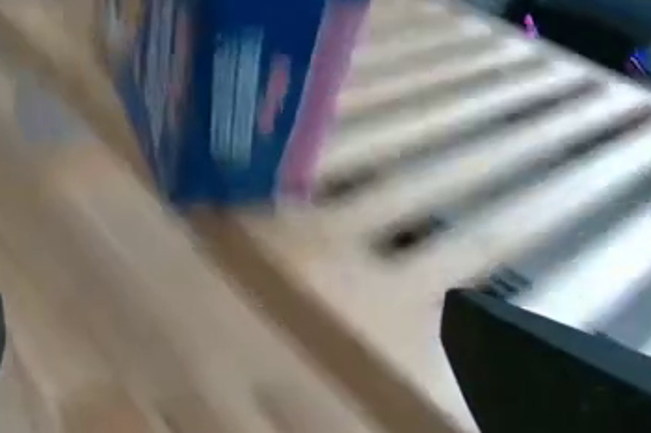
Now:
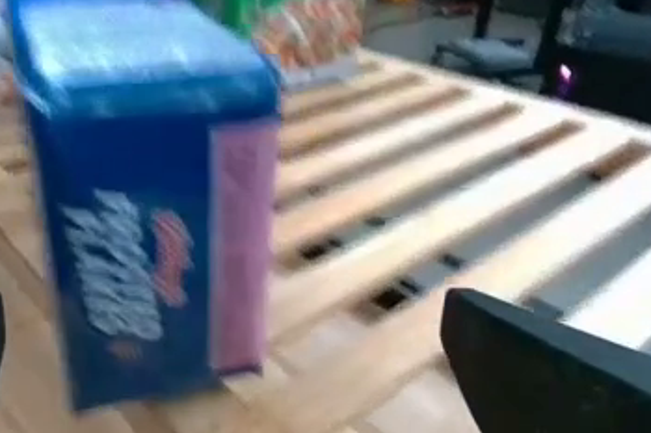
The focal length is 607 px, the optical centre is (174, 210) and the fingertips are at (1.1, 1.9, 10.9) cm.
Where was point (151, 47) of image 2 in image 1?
out of view
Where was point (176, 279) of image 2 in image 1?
[272, 114]
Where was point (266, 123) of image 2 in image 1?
[366, 1]
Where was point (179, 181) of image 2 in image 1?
[295, 35]
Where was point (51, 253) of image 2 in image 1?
[190, 77]
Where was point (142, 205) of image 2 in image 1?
[266, 49]
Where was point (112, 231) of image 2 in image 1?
[241, 65]
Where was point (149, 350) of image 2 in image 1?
[238, 161]
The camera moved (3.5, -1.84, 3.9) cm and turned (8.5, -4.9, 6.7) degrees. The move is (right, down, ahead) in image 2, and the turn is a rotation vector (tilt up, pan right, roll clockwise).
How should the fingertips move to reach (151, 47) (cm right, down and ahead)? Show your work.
In image 1: out of view, so can't triangulate
Depth by eye ≈ 10.4 cm
Right of the camera = (x - centre x) × depth / focal length = (151 - 174) × 10.4 / 607 = -0.4 cm
Down from the camera = (y - centre y) × depth / focal length = (47 - 210) × 10.4 / 607 = -2.8 cm
From the fingertips = (right, down, depth) - fingertips = (-0.4, -2.8, 10.4) - (1.1, 1.9, 10.9) = (-1.5, -4.7, -0.5) cm
Would the fingertips close on that exact spot? no
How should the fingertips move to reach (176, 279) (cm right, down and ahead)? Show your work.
In image 1: (272, 114)
Lens distortion: small
Corrected for the turn = (272, 114) rotated by (-8.5, 4.9, -6.7) degrees = (318, 190)
Parallax in x = 318 - 176 = 142 px
Pixels from centre = 318 - 174 = 144 px
Depth = (focal length × move right - pixels from centre × move ahead) / parallax = (607 × 3.5 - 144 × 3.9) / 142 = (2124.5 - 561.6) / 142 = 1562.9 / 142 = 11.0 cm
Right of the camera = (x - centre x) × depth / focal length = (176 - 174) × 11.0 / 607 = 0.0 cm
Down from the camera = (y - centre y) × depth / focal length = (279 - 210) × 11.0 / 607 = 1.3 cm
From the fingertips = (right, down, depth) - fingertips = (0.0, 1.3, 11.0) - (1.1, 1.9, 10.9) = (-1.1, -0.6, 0.1) cm
Would the fingertips close on that exact spot? yes
